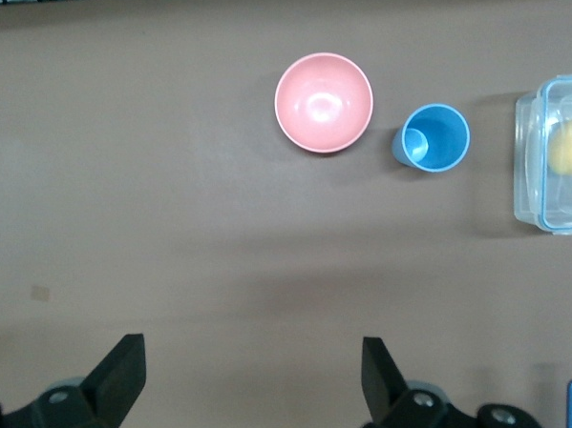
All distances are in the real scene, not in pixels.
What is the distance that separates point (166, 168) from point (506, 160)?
20.55 inches

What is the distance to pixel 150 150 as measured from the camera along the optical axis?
0.574m

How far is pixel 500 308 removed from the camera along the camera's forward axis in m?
0.578

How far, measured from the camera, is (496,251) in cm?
57.1

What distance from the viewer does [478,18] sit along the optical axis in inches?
21.45

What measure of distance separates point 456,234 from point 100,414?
1.836 ft

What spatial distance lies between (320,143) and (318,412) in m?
0.430

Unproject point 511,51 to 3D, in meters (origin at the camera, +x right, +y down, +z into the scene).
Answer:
(0.336, -0.242, 0.547)

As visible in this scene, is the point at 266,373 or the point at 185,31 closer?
the point at 185,31

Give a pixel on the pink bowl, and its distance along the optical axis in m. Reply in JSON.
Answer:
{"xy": [322, 102], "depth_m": 0.546}

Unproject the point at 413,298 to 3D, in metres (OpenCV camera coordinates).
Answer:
(0.199, 0.133, 0.580)

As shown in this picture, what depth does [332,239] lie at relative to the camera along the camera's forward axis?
57.6cm

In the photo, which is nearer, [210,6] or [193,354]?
[210,6]

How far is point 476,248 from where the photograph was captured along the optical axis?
1.875 ft

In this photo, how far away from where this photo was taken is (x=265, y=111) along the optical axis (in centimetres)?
56.4

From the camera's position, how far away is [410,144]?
55.5cm

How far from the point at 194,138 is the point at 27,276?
1.176 feet
